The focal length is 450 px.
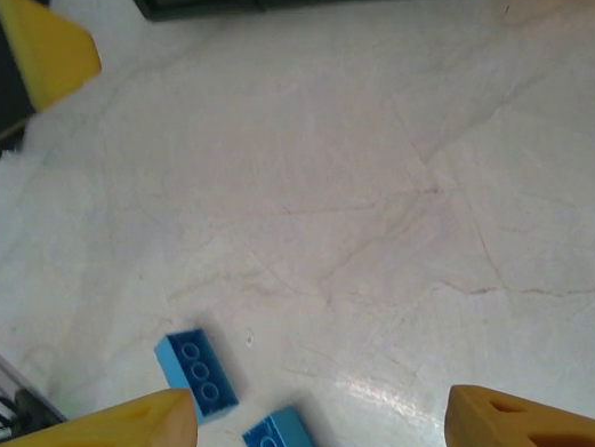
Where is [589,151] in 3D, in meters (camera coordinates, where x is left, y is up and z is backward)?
(-0.122, 0.030, -0.183)

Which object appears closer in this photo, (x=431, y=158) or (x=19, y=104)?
(x=19, y=104)

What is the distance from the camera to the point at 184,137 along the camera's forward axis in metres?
0.355

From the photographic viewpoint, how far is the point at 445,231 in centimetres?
22.0

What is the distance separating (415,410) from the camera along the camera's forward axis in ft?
0.741

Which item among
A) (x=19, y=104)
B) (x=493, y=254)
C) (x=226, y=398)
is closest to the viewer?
(x=19, y=104)

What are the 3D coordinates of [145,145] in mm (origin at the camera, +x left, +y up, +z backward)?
(129, 66, -389)

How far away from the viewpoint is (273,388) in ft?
0.943

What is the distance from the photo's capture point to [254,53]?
12.19 inches

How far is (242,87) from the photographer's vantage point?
0.316m

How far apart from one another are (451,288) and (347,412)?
0.315ft

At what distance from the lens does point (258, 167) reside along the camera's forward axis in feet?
0.996

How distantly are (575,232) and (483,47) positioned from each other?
9.6cm

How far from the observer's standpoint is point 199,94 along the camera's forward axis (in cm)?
34.5

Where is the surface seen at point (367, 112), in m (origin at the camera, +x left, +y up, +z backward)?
(-0.039, 0.061, -0.251)

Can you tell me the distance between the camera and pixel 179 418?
0.082 metres

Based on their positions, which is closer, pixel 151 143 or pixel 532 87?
pixel 532 87

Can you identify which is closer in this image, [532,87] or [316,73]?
[532,87]

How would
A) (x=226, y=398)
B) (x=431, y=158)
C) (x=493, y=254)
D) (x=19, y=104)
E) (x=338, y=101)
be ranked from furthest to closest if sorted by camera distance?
(x=226, y=398) > (x=338, y=101) > (x=431, y=158) > (x=493, y=254) > (x=19, y=104)

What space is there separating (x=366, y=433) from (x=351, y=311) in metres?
0.068

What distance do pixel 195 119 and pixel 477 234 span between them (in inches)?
9.01

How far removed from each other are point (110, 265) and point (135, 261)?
0.042 m

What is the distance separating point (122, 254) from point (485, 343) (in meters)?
0.319
